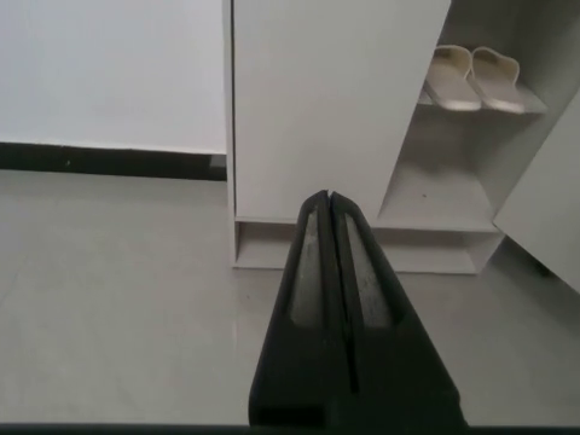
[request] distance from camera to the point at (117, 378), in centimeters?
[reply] 50 centimetres or so.
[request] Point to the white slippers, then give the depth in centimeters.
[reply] (480, 75), 52 centimetres
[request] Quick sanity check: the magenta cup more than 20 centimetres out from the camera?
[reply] This image doesn't seem to have a magenta cup in it.
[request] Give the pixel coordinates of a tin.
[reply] I'd need a view that shows the tin, and this one doesn't.
